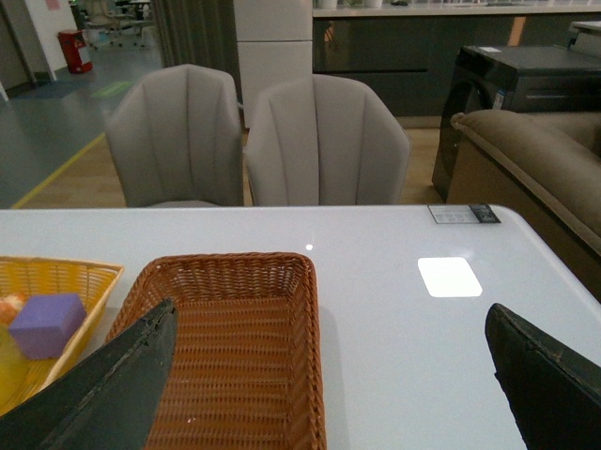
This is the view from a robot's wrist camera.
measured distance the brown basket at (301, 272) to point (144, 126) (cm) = 98.2
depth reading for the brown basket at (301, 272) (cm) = 53.0
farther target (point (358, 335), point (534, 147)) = point (534, 147)
